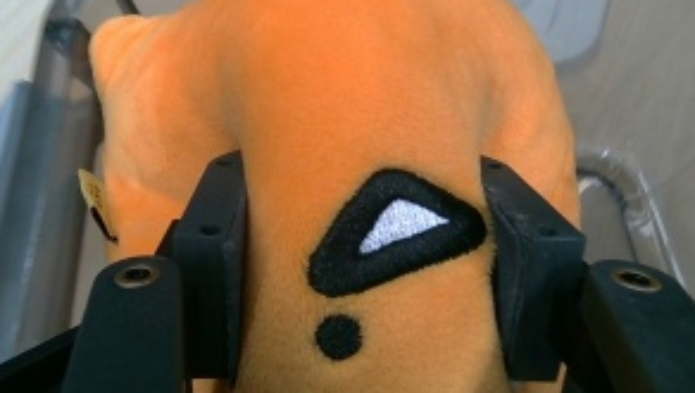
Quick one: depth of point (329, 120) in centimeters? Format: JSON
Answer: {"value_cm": 8.2}
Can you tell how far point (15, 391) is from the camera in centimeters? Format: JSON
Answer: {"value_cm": 6.3}
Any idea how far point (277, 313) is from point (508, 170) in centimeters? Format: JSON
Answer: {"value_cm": 5.0}
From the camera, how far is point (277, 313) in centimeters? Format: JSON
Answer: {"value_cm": 7.7}
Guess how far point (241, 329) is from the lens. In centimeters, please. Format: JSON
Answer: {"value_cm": 7.9}
